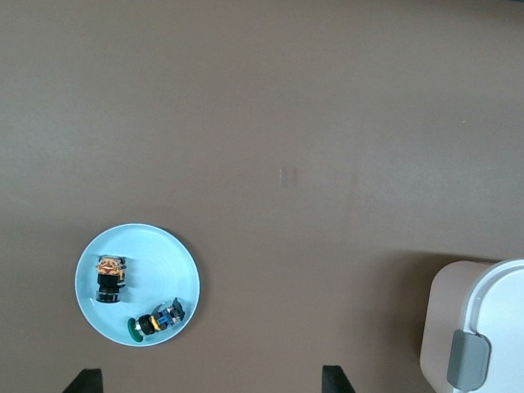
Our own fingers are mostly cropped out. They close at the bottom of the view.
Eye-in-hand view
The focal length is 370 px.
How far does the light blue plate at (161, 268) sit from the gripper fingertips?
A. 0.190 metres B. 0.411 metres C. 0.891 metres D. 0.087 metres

B. 0.411 metres

